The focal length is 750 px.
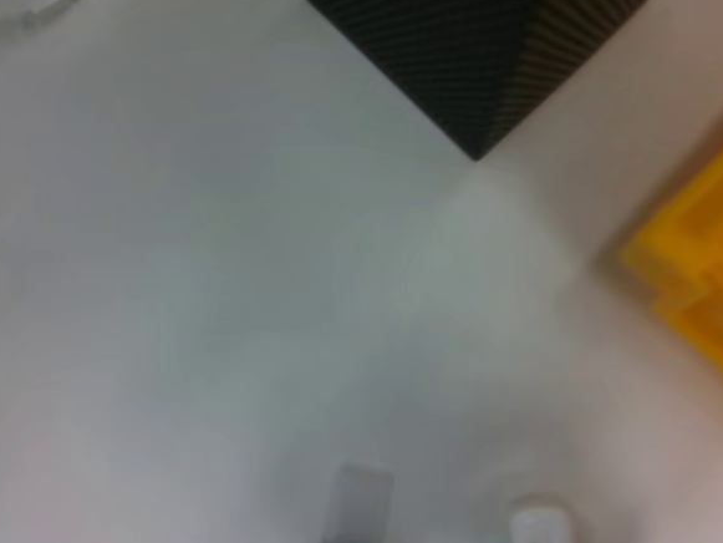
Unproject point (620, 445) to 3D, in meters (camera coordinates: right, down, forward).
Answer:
(0.068, 0.046, 0.199)

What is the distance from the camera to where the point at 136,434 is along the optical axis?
8.06 inches

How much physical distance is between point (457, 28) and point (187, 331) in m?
0.11

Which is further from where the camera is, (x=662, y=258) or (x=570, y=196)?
(x=570, y=196)

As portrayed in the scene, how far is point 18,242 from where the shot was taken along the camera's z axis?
0.21 meters

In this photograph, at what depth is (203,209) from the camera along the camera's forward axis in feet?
0.70

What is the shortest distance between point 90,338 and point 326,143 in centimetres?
8.6

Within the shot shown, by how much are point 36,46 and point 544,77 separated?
5.79 inches

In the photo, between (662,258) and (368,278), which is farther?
(368,278)

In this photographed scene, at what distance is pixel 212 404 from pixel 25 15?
12.9 cm

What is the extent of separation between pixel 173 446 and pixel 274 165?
0.271 feet

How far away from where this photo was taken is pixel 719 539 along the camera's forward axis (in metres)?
0.19

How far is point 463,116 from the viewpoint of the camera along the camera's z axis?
0.19 metres

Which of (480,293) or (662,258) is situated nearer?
(662,258)

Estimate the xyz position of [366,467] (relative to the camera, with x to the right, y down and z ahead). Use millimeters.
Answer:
(1, 52, 201)

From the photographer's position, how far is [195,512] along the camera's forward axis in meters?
0.20

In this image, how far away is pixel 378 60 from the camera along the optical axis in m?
0.21

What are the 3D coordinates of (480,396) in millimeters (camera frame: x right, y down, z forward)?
(32, 34, 203)

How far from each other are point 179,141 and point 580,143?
0.374 ft

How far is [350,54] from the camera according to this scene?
8.67 inches

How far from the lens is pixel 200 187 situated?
0.707 feet
